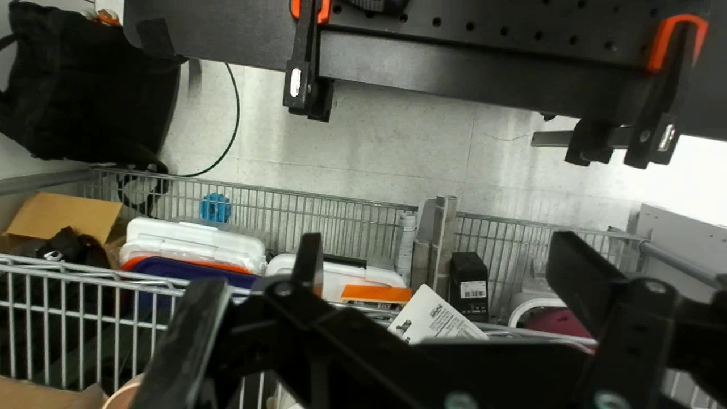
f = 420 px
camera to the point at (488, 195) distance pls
About 108.9 cm
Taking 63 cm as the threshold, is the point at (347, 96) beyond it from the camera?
Yes
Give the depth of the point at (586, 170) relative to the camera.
About 105.2 cm
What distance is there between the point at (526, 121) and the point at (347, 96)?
About 45.5 cm
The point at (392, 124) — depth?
About 107.4 cm
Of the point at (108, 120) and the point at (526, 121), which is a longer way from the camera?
The point at (526, 121)
